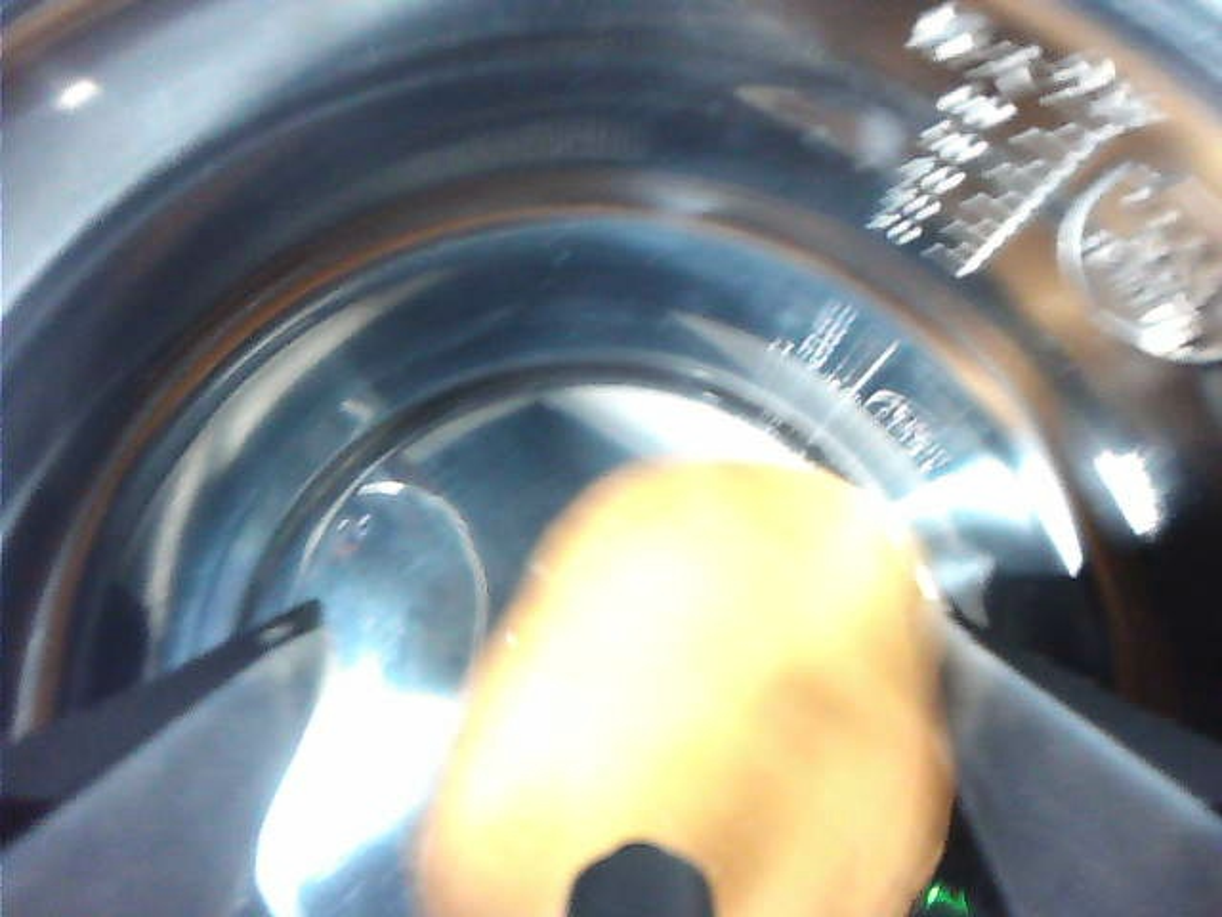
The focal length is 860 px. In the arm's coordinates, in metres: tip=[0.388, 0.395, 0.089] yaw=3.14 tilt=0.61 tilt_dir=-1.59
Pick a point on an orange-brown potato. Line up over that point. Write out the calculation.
Orange-brown potato: at (705, 669)
Where the gripper would land: (625, 622)
Error right in the image ≈ 0.007 m
Error up in the image ≈ -0.007 m
Image right, in the arm's axes = (cos(yaw), sin(yaw)) = (cos(3.14), sin(3.14)) = (-1.000, 0.002)
Image up, in the arm's axes = (-sin(yaw), cos(yaw)) = (-0.002, -1.000)
Move = error right × image right + error up × image up = 0.007 × (-1.000, 0.002) + (-0.007) × (-0.002, -1.000) = (-0.007, 0.007) m
Target = tip + move = (0.388, 0.395) + (-0.007, 0.007) = (0.381, 0.402) m
Distance to move = √((-0.007)² + 0.007²) = 0.010 m
Lined up to begin with (within 0.02 m)? 0.010 < 0.02, so yes
